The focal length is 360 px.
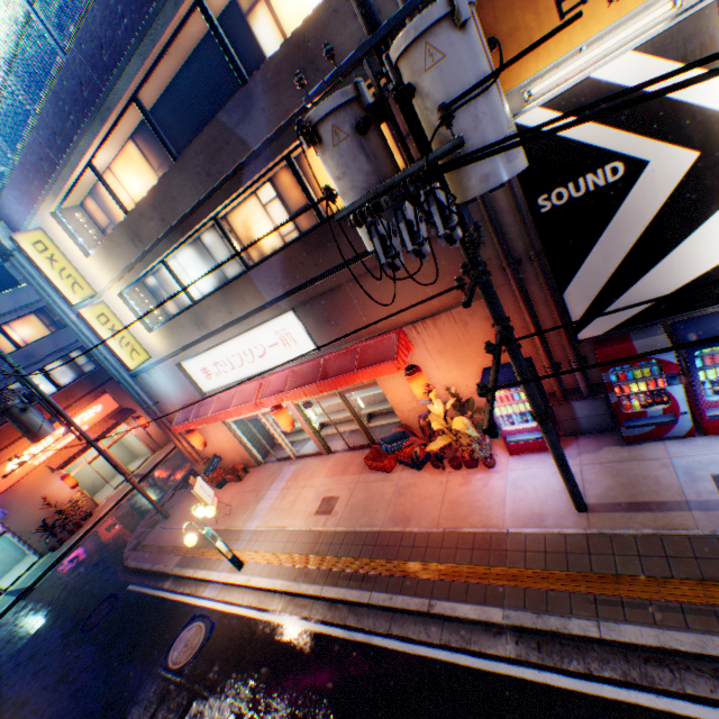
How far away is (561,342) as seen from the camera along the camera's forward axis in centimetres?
768

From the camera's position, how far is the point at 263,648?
26.4 feet

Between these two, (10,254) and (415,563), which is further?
(10,254)

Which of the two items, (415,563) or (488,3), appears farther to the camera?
(415,563)

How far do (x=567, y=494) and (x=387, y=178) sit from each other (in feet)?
22.5

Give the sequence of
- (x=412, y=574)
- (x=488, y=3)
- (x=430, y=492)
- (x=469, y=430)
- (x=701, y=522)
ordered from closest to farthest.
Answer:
(x=488, y=3)
(x=701, y=522)
(x=412, y=574)
(x=469, y=430)
(x=430, y=492)

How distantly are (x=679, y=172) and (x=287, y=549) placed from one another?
1159 cm

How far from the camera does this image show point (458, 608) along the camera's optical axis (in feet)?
21.2

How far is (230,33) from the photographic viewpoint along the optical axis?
7742 mm

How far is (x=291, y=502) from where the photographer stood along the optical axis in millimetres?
11812

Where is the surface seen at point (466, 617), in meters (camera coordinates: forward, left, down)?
(6.27, -1.87, 4.50)

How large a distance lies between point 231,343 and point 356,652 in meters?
8.97

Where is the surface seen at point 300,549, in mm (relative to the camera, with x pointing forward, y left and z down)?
(9758, 1601, 5169)

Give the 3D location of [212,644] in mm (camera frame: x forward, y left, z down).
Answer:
(8883, 3623, 7037)

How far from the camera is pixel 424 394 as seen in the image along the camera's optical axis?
8875mm

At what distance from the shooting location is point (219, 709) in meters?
7.39

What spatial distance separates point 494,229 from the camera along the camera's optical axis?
261 inches

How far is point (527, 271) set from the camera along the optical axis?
716 centimetres

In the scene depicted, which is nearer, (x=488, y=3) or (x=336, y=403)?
(x=488, y=3)

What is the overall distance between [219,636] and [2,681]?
32.5 ft

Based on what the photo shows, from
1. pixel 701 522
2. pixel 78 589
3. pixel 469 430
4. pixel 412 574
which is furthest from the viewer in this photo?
pixel 78 589

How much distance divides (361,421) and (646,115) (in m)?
9.50

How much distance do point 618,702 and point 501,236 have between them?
7.08 meters
